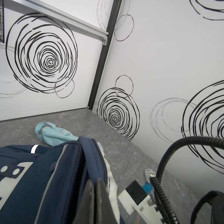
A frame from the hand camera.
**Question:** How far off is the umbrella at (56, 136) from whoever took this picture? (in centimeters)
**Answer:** 41.4

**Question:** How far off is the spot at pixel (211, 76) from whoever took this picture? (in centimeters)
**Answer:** 50.1

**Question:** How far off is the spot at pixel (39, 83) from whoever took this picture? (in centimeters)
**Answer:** 55.8

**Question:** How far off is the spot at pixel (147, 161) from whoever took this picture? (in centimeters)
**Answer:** 57.0

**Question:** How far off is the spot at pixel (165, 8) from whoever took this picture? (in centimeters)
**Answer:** 56.1

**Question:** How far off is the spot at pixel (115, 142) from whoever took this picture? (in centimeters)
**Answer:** 61.1

